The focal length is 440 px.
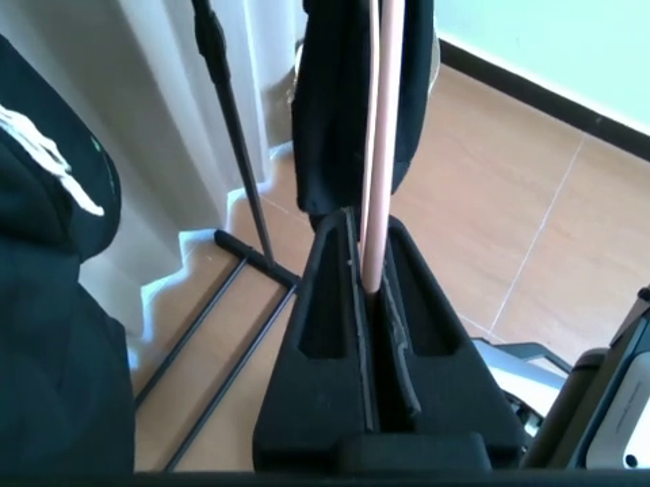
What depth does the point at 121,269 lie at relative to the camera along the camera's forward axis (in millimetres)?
1084

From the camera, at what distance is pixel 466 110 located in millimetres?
1552

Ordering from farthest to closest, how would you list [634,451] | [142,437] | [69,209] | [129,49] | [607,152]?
[607,152]
[142,437]
[129,49]
[69,209]
[634,451]

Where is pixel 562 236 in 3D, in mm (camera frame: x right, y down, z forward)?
(714, -23, 1315)

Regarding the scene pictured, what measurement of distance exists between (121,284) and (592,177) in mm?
1439

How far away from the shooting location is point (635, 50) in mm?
1218

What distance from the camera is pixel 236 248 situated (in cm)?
127.7

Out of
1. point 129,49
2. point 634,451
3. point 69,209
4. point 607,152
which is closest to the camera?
point 634,451

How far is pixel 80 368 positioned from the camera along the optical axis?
40.4cm

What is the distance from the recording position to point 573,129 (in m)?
1.49

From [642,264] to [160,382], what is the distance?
1393mm

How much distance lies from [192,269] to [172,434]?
0.44 meters

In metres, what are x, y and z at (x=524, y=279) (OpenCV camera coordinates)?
(0.572, 0.103, 1.258)

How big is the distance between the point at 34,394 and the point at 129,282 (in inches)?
33.70

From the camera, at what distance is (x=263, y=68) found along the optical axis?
38.64 inches

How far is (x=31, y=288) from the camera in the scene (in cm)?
35.8

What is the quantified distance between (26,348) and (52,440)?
0.237 feet

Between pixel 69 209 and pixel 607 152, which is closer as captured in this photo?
pixel 69 209

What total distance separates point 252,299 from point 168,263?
25.0 cm

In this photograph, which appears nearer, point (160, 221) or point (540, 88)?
point (160, 221)

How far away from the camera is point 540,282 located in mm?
1252

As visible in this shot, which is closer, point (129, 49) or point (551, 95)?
point (129, 49)

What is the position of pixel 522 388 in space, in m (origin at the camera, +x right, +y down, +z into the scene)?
(0.403, 0.299, 0.894)
